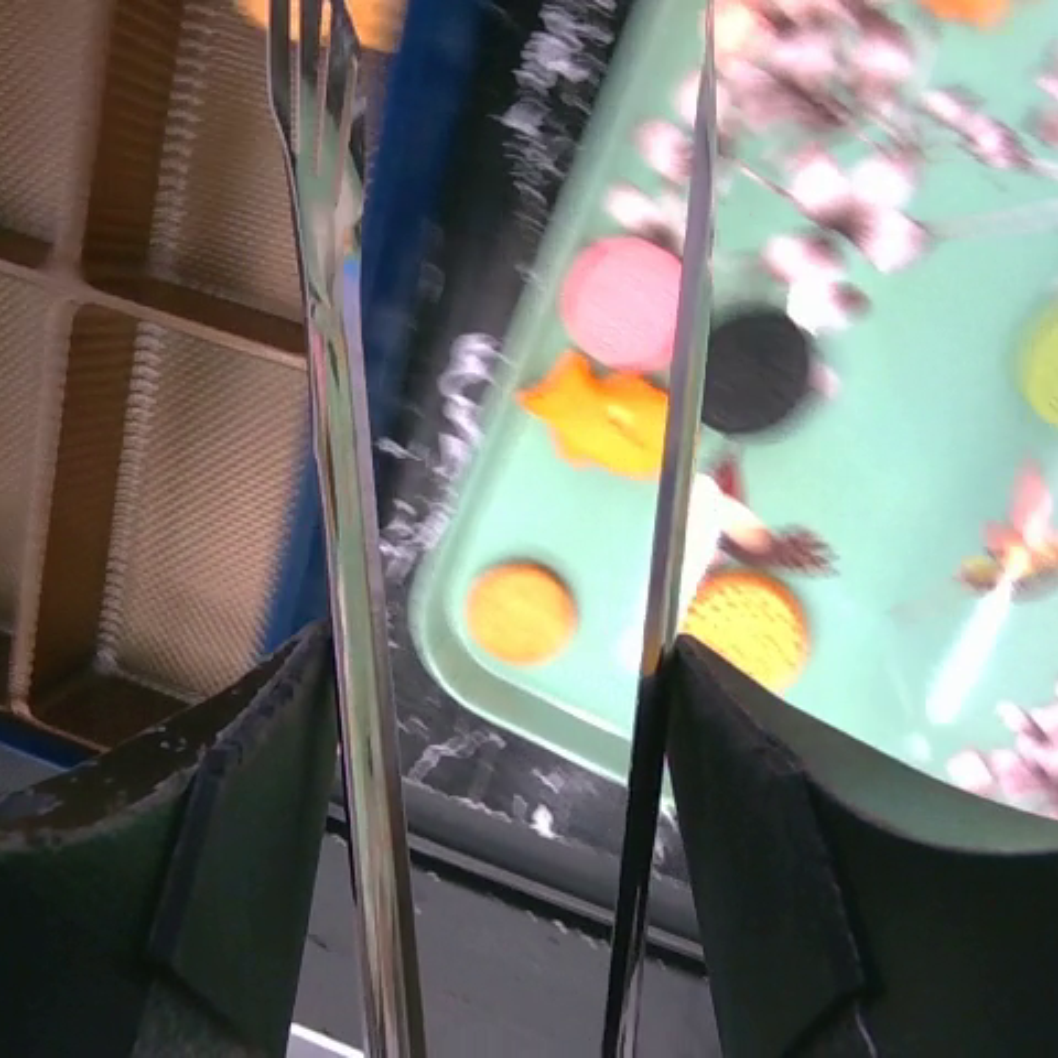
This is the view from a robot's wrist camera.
Moving the black cookie at (759, 351) horizontally to reach the orange cookie at (519, 607): right or left?
a. left b. right
a. left

If someone slid the orange cookie at (519, 607) over to the black cookie at (759, 351), would it travel up or down in the frame?
a. down b. up
b. up

Should the green tray at (895, 463) be slid right or left to be centred horizontally, assuming the camera doesn't move?
a. left b. right
a. left

Looking at the gripper camera image, is the black cookie at (759, 351) wider than 2 in?
a. No b. Yes
a. No

Would the orange cookie at (519, 607) turn out narrow enough for fingers spreading to 1 in?
a. Yes b. No
b. No

